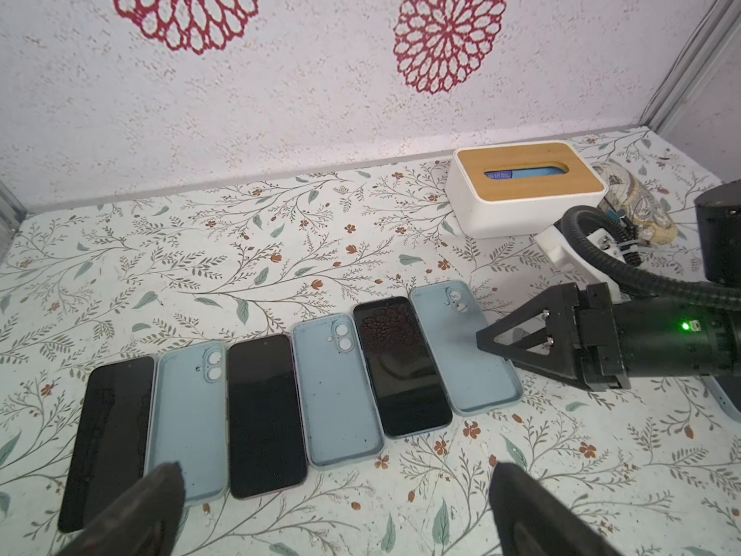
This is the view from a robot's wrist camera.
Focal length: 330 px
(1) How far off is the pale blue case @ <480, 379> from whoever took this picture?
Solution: roughly 35 cm
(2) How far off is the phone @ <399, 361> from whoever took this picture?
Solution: roughly 36 cm
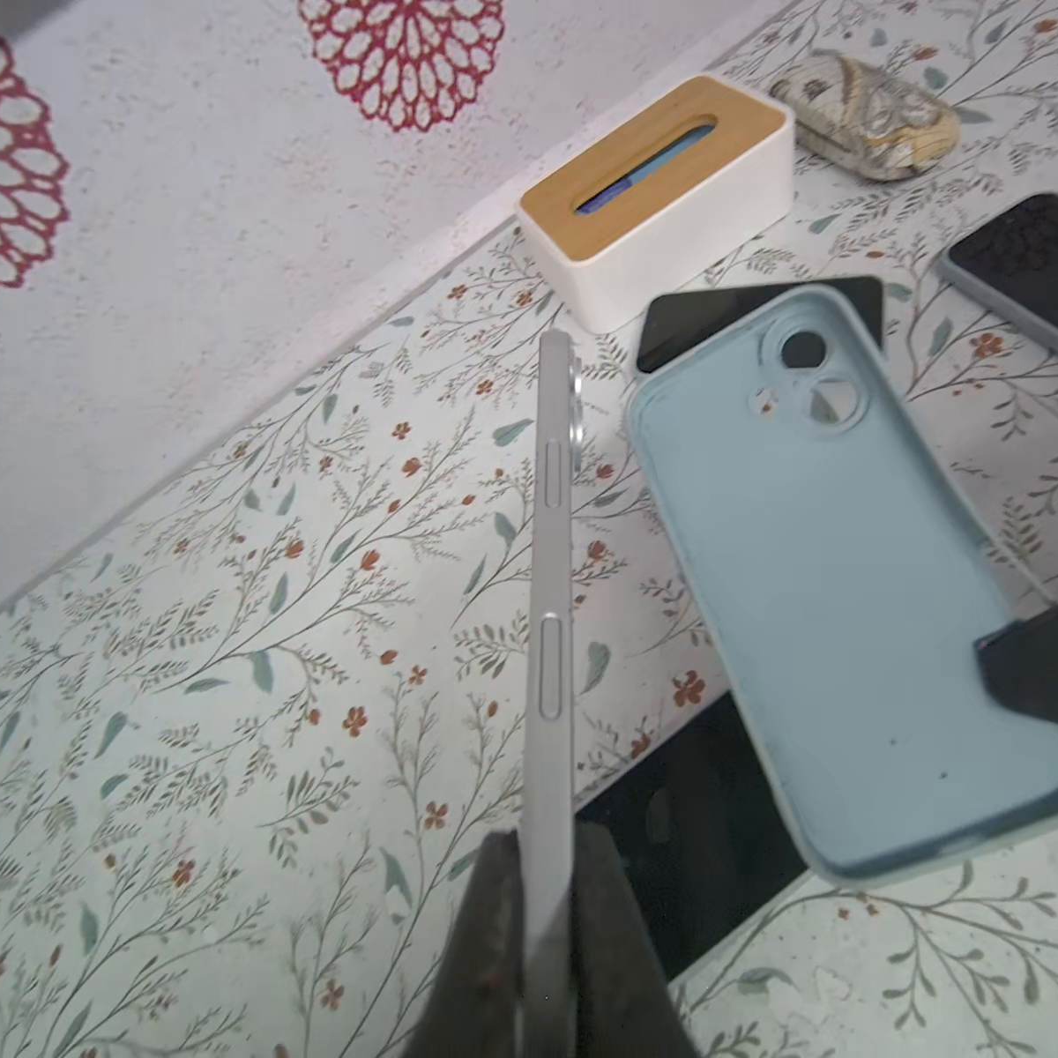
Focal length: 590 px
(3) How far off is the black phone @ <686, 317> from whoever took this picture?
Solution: roughly 41 cm
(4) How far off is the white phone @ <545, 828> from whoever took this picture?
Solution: roughly 8 cm
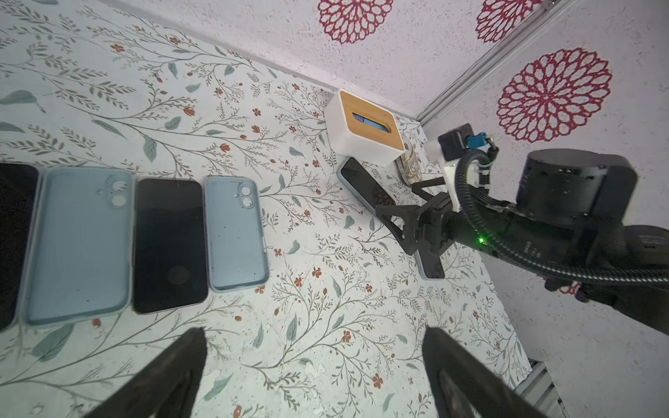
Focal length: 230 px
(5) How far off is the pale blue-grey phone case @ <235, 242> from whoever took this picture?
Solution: roughly 31 cm
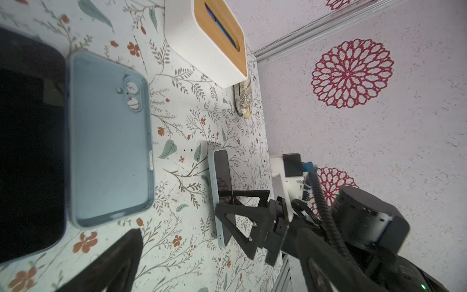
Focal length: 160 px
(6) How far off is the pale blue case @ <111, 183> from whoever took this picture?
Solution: roughly 16 cm
